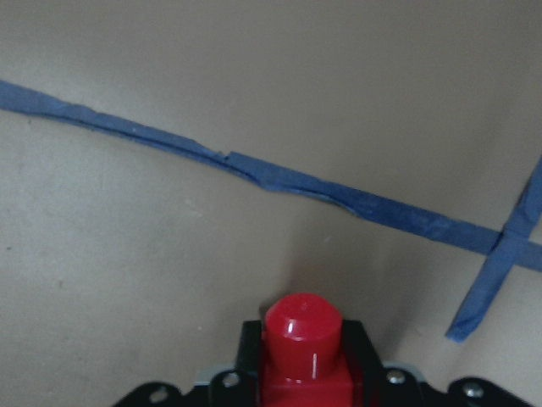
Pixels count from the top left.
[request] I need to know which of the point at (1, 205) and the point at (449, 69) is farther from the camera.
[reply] The point at (1, 205)
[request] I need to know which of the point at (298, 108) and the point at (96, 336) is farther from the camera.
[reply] The point at (96, 336)
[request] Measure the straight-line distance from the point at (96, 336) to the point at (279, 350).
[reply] 3.3 in
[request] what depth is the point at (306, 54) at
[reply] 5.0 in
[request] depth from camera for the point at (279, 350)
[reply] 5.2 in
